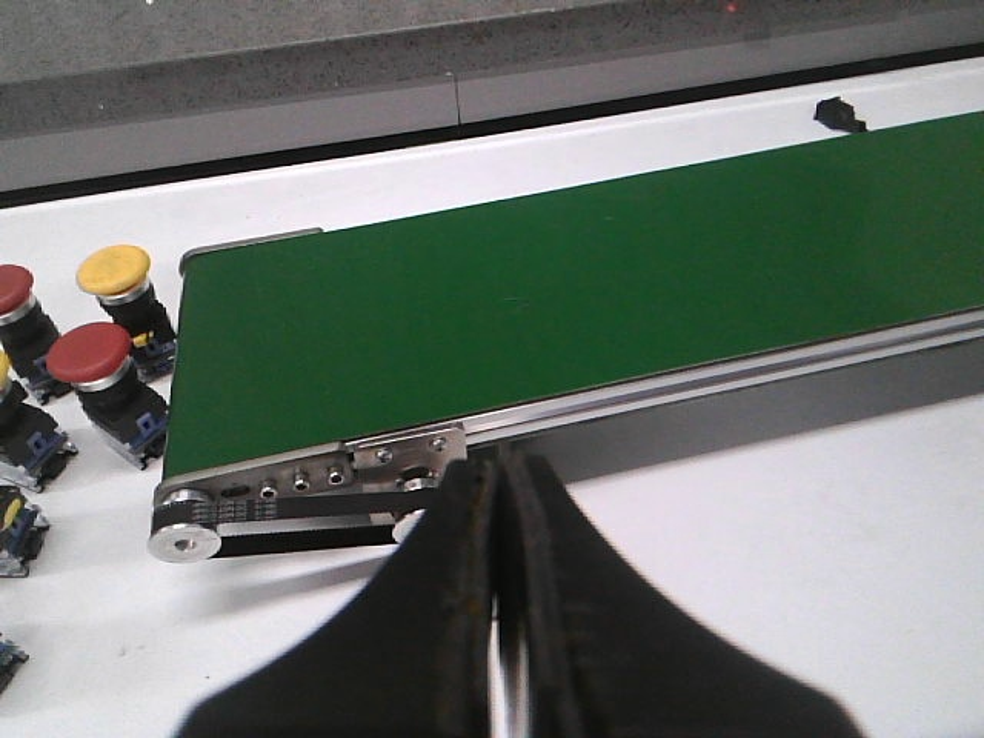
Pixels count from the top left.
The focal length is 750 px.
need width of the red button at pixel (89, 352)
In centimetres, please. 3.7
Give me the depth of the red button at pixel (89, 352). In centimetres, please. 36.5
